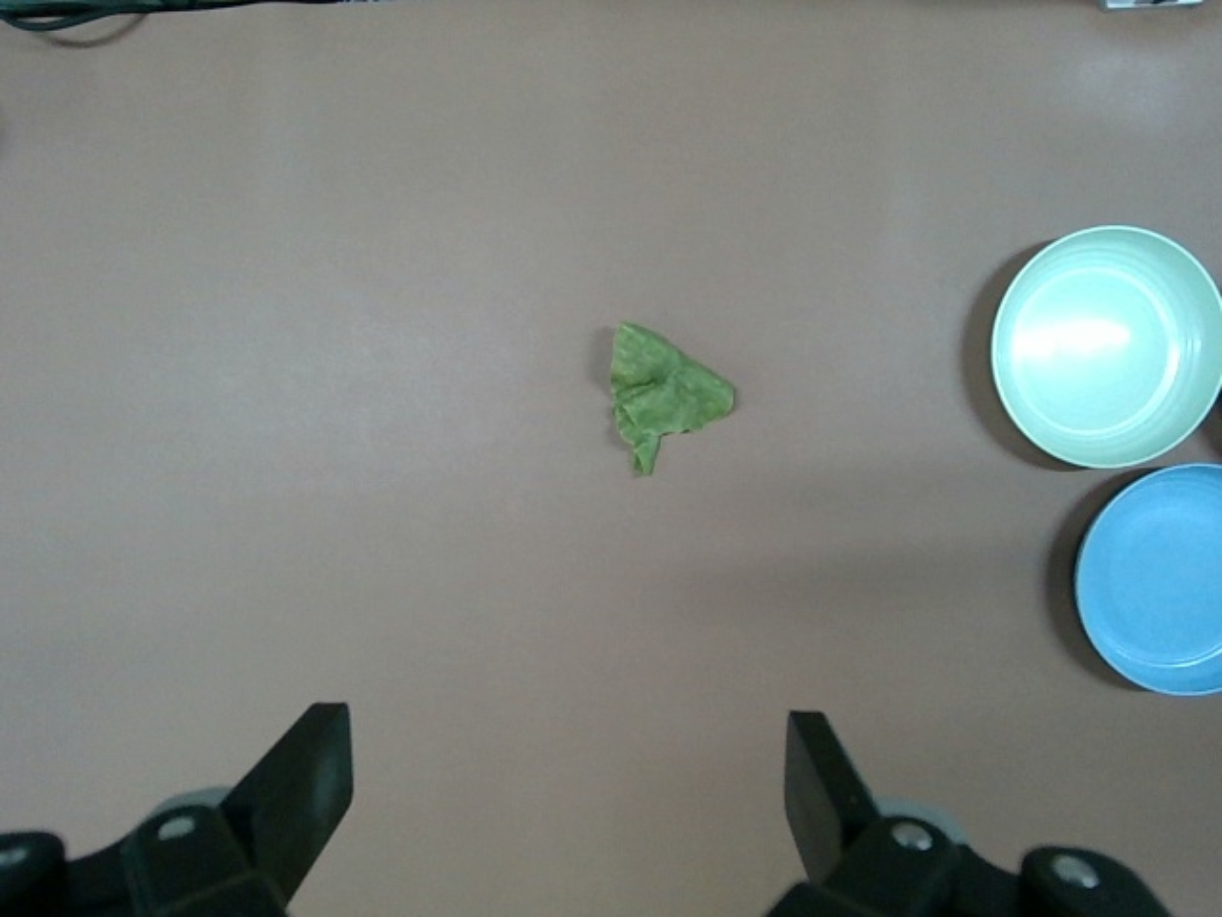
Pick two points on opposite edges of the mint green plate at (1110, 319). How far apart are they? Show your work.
Physical size ≈ 19.7 cm
Opposite edges: (1106, 228), (1106, 467)
Size in pixels = 467 - 228 = 239 px
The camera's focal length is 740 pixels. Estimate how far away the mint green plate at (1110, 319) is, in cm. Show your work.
Depth = focal length × physical size / size in pixels = 740 × 19.7 / 239 = 61.0 cm
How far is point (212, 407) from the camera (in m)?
0.620
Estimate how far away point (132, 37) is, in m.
0.603
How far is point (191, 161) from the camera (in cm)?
60.9
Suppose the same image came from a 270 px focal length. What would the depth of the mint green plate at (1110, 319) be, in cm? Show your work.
Depth = focal length × physical size / size in pixels = 270 × 19.7 / 239 = 22.3 cm
